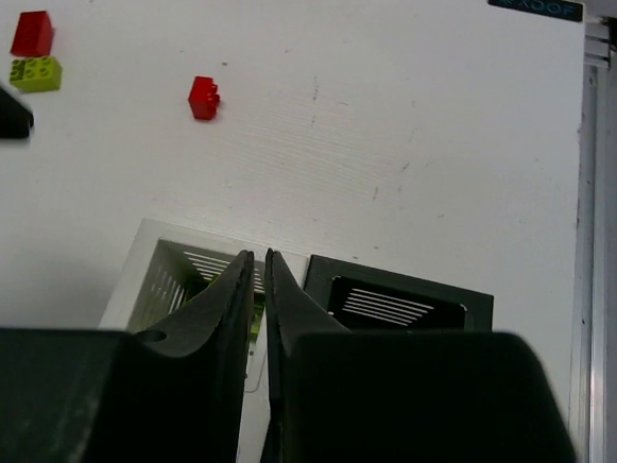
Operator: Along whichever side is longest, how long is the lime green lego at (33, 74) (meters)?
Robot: 0.054
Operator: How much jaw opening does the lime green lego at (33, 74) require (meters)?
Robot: 0.036
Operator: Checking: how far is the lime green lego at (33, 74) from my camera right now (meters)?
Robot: 0.456
